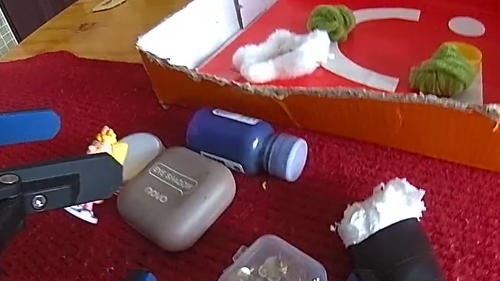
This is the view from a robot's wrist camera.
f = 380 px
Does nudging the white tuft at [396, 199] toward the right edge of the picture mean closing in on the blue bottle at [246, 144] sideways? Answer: No.
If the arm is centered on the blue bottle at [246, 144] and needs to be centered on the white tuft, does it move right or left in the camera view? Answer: Right.
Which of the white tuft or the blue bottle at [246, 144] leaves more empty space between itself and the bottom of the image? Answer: The blue bottle.
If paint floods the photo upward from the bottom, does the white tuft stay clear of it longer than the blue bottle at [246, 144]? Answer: No.
